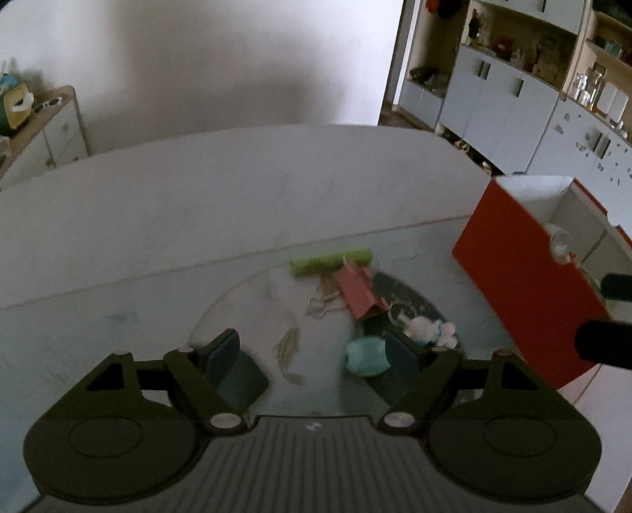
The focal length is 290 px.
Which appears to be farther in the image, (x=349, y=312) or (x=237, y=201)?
(x=237, y=201)

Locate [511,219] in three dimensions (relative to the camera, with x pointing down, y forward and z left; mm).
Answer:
(-41, 224, -176)

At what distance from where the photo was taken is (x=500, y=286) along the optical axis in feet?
0.82

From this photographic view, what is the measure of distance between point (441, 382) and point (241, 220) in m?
0.27

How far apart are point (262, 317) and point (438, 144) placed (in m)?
0.47

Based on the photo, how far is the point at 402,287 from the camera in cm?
27.0

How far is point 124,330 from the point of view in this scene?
20.4 centimetres

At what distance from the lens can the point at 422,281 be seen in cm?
27.9

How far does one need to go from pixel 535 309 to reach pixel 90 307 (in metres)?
0.41

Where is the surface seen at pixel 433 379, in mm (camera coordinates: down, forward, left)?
(33, 75, -33)

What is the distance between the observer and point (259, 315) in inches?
9.19

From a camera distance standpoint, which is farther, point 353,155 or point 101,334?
point 353,155

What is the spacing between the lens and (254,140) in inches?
16.69

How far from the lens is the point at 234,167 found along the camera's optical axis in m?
0.37

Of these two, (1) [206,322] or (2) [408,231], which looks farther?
(2) [408,231]

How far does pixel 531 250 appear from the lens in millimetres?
210

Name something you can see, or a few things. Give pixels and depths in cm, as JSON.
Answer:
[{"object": "pink binder clip", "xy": [358, 291], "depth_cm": 24.3}, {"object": "green tube", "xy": [331, 261], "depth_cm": 26.6}, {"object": "red box", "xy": [525, 276], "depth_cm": 22.0}, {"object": "table", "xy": [237, 205], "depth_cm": 32.3}, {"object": "small plush keychain", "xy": [429, 328], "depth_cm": 22.7}]

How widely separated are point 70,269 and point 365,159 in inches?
16.55
